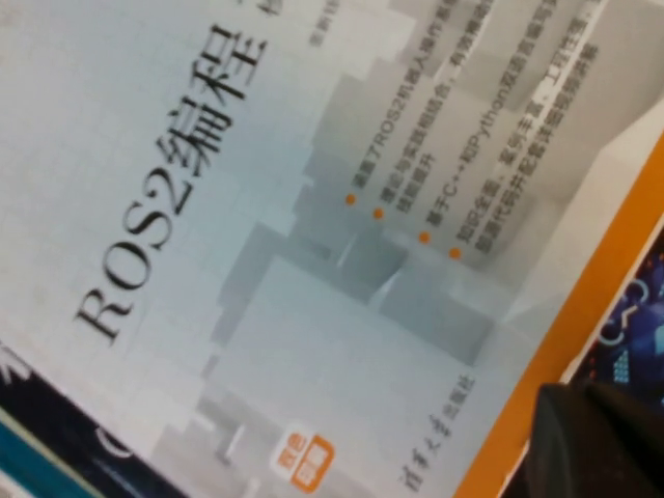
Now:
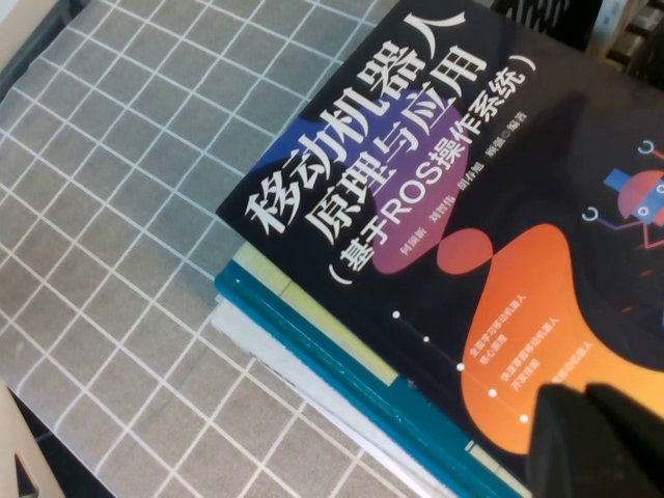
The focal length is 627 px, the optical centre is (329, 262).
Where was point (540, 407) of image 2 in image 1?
on the gripper
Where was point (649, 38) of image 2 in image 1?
out of view
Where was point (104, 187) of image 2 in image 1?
out of view
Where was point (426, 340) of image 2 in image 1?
out of view
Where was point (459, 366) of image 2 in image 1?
out of view
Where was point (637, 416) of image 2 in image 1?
on the gripper
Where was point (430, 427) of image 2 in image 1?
out of view
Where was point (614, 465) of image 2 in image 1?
on the gripper
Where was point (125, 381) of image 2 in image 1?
out of view
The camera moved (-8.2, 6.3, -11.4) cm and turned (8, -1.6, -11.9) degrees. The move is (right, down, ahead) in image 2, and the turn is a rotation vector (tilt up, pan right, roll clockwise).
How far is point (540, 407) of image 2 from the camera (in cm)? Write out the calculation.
Match in image 1: it moves with the camera, so can't triangulate
Depth ≈ 11.4 cm
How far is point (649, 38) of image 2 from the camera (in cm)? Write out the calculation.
Match in image 1: out of view, so can't triangulate
Depth ≈ 32.9 cm
